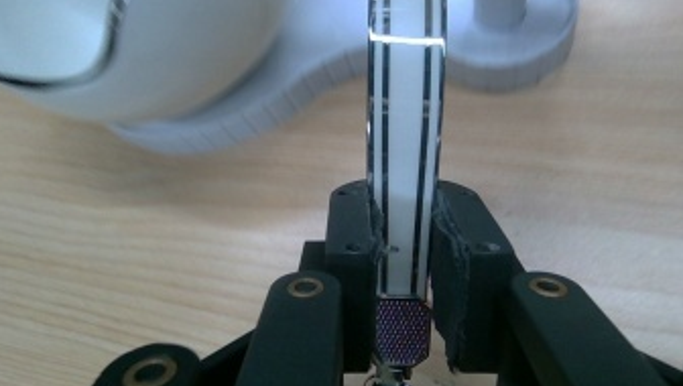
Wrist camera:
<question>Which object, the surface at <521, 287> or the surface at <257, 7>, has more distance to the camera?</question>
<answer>surface at <257, 7></answer>
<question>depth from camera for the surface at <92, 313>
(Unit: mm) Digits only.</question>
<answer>189</answer>
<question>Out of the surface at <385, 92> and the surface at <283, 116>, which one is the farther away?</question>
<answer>surface at <283, 116></answer>
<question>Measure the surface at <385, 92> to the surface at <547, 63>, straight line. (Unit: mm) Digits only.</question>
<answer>109</answer>
